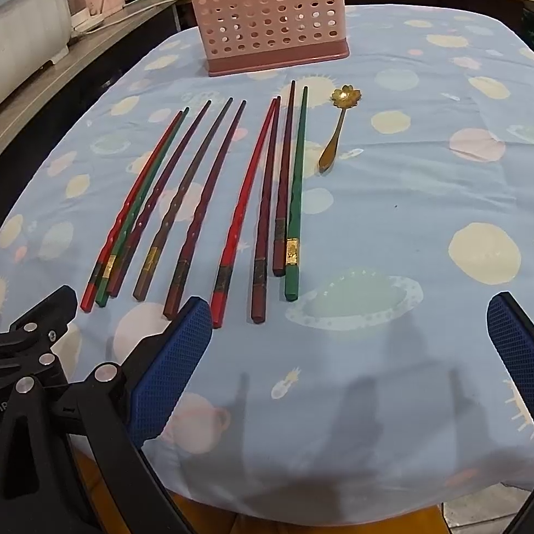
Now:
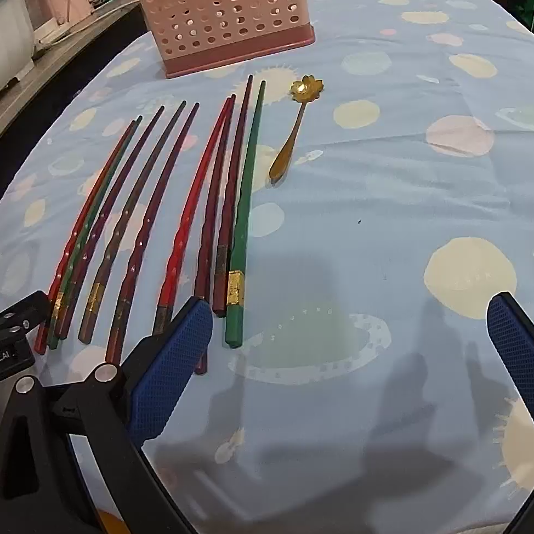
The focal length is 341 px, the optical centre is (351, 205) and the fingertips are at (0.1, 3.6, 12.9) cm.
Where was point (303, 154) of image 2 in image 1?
[346, 151]
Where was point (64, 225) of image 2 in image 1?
[112, 198]
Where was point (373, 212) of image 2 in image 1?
[407, 200]
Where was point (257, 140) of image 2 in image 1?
[304, 136]
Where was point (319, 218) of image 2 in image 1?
[362, 202]
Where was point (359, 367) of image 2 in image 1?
[397, 317]
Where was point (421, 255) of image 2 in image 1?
[445, 233]
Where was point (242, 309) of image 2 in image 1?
[298, 270]
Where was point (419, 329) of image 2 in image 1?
[445, 290]
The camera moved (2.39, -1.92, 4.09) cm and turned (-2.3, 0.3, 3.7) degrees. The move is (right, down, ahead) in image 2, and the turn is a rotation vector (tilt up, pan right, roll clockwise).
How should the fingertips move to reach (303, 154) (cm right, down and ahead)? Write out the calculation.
Same point in image 1: (346, 151)
Lens distortion: small
With the camera's turn undone = (346, 151) rotated by (2.3, -0.3, -3.7) degrees = (340, 137)
Disparity in x = 340 - 303 = 37 px
Pixels from centre = 340 - 351 = -11 px
Depth = (focal length * move right - pixels from centre * move ahead) / disparity = (341 * 2.39 - (-11) * 4.09) / 37 = (814.99 - (-44.99)) / 37 = 859.98 / 37 = 23.2 cm
Right of the camera = (x - centre x) * depth / focal length = (303 - 351) * 23.2 / 341 = -3.3 cm
Down from the camera = (y - centre y) * depth / focal length = (154 - 205) * 23.2 / 341 = -3.5 cm
Offset = (right, down, depth) - fingertips = (-3.3, -3.5, 23.2) - (0.1, 3.6, 12.9) = (-3.4, -7.1, 10.3) cm
Between the fingers? no
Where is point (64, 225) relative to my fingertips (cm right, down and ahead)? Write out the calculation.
Same point in image 1: (112, 198)
Lens distortion: too large to triangulate
Depth ~ 20.6 cm
Right of the camera ~ -23.7 cm
Down from the camera ~ 1.7 cm
Offset = (right, down, depth) - fingertips = (-23.7, 1.7, 20.6) - (0.1, 3.6, 12.9) = (-23.8, -1.9, 7.7) cm
Between the fingers? no
